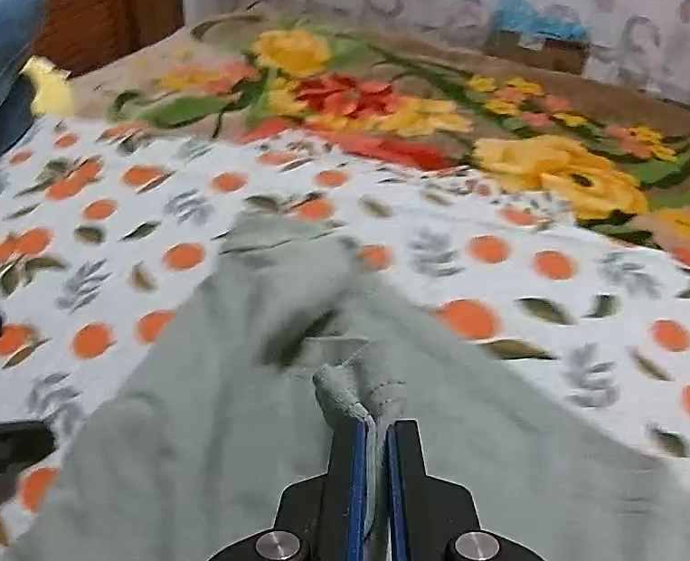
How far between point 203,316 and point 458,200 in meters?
0.169

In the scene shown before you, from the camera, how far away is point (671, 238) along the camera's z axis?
0.756 m

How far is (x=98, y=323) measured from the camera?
0.263m

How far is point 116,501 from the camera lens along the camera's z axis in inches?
6.74

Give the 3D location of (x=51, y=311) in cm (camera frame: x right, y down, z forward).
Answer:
(-15.2, 1.5, 26.9)

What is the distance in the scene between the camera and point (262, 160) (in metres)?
0.373

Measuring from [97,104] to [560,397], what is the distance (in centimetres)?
96.7

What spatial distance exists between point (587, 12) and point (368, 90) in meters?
1.061

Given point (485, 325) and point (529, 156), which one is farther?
point (529, 156)

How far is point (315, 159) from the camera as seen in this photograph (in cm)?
37.2

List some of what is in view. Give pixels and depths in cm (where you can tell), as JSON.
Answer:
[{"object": "flowered blanket", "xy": [522, 150], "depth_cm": 91.5}, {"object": "pants", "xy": [361, 390]}]

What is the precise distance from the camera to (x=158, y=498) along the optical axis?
0.171 metres

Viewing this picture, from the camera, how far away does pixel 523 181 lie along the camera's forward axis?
2.746ft

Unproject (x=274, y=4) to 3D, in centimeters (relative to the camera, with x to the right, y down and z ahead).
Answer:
(-27.9, -106.2, 202.4)

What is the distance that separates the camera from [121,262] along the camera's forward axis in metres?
0.296

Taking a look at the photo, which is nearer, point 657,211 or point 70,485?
point 70,485

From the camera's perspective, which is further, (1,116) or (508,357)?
(1,116)

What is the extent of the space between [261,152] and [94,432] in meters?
0.240
